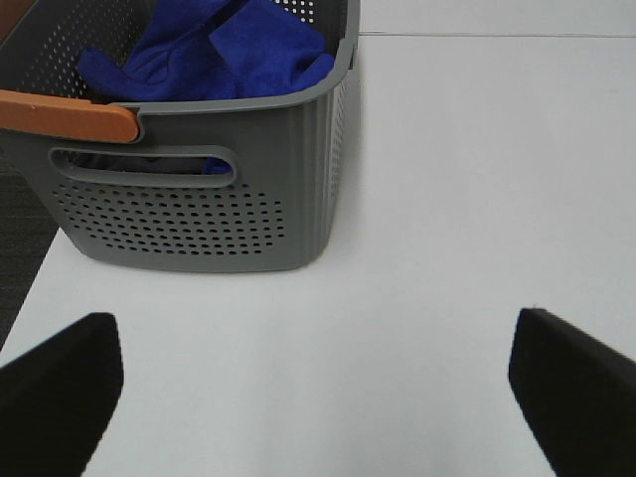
Q1. In the end effector's frame, what is the left/right and up/down move toward the orange handle seen at [65, 118] (cm)? Format: JSON Use signs: + is right and down.
A1. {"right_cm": -14.0, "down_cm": -2.5}

Q2. Fingertips to the grey perforated basket seen at [200, 213], what's the distance (cm)? Format: JSON
A2. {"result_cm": 25.2}

Q3. Teleop check — nudging the hand 32 centimeters forward, would it still be short of the orange handle seen at [65, 118]? Format: JSON
A3. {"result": false}

